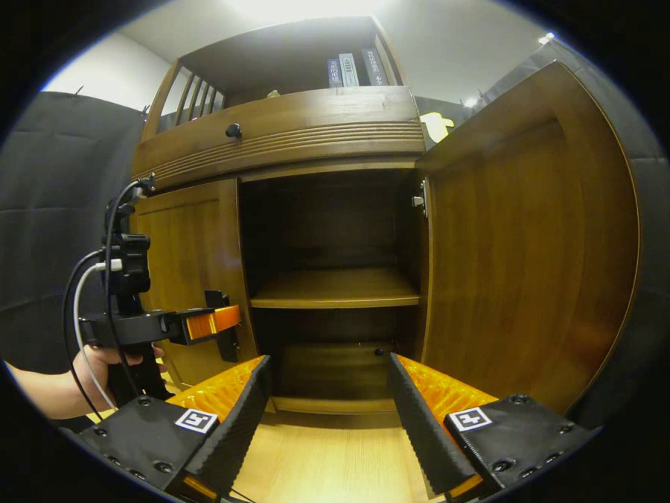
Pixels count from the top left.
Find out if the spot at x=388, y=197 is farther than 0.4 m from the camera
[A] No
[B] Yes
[B] Yes
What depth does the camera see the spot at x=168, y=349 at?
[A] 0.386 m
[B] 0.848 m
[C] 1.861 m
[A] 0.386 m
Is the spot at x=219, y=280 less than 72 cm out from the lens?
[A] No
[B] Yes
[B] Yes
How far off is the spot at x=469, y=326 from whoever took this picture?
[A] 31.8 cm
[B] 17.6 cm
[B] 17.6 cm
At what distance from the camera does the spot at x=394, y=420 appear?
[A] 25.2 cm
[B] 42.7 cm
[B] 42.7 cm
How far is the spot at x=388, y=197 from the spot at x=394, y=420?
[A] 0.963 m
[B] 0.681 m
[B] 0.681 m
